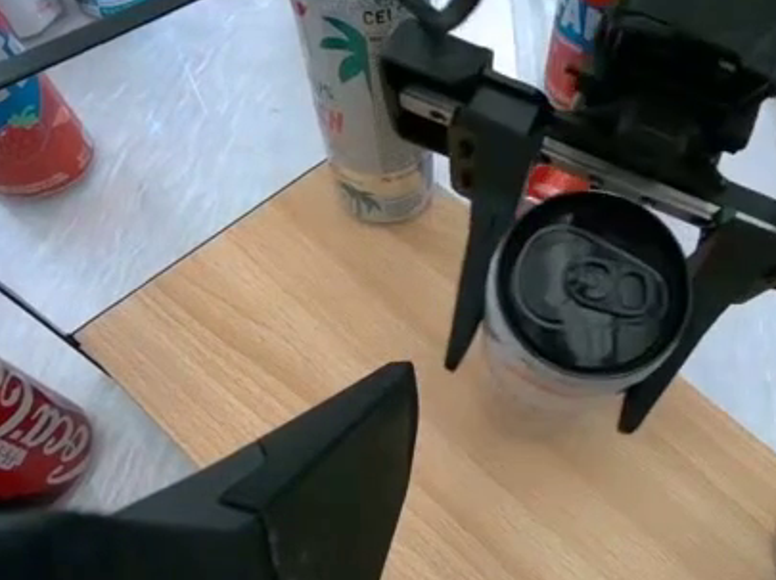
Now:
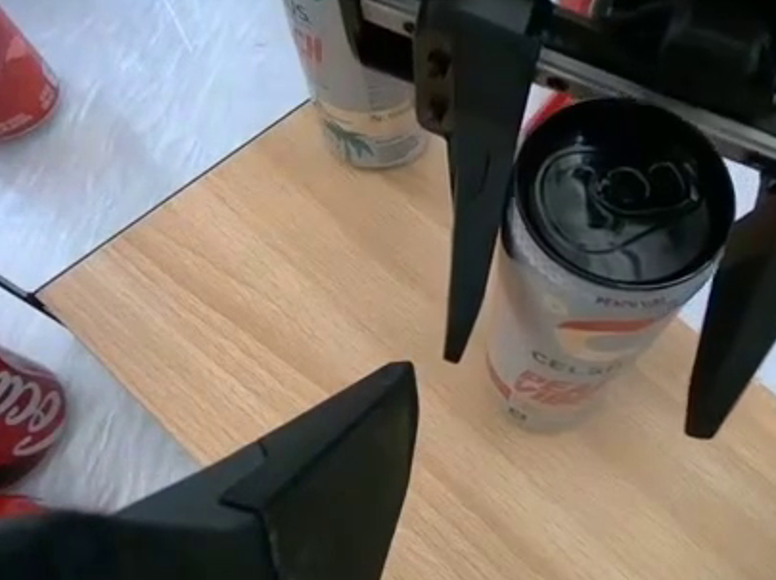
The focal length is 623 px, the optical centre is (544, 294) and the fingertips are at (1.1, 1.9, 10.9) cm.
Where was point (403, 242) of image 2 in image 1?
[408, 289]
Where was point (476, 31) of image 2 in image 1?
[490, 130]
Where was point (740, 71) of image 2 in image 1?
[674, 157]
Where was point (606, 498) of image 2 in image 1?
[592, 522]
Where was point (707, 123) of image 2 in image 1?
[660, 193]
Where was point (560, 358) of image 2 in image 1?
[545, 392]
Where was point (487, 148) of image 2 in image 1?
[494, 211]
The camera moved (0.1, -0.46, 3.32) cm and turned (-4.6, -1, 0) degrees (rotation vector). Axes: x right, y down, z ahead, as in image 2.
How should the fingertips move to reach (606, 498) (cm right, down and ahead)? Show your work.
Same point in image 1: (592, 522)
Lens distortion: small
With the camera's turn undone = (592, 522) rotated by (4.6, 1, 0) degrees = (602, 467)
Parallax in y = 467 - 498 = -31 px
Pixels from centre = 467 - 294 = 173 px
Depth = (focal length × move down - pixels from centre × move ahead) / parallax = (623 × (-0.46) - 173 × 3.32) / (-31) = (-286.58 - 574.36) / (-31) = -860.94 / (-31) = 27.8 cm
Right of the camera = (x - centre x) × depth / focal length = (606 - 544) × 27.8 / 623 = 2.8 cm
Down from the camera = (y - centre y) × depth / focal length = (498 - 294) × 27.8 / 623 = 9.1 cm
Offset = (right, down, depth) - fingertips = (2.8, 9.1, 27.8) - (1.1, 1.9, 10.9) = (1.7, 7.2, 16.9) cm
Between the fingers? no
